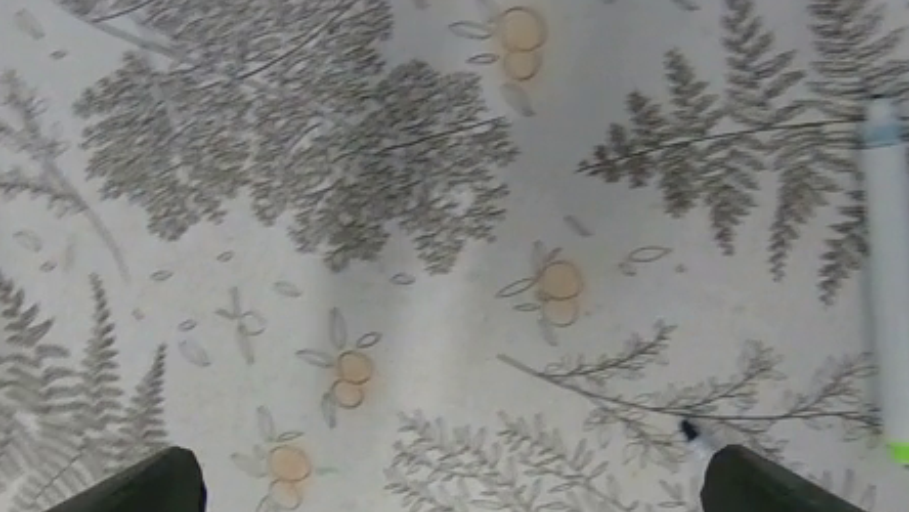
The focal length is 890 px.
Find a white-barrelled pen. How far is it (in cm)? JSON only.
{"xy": [897, 343], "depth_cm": 20.3}
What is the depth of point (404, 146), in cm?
22.1
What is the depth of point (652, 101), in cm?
20.3
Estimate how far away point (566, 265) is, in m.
0.218
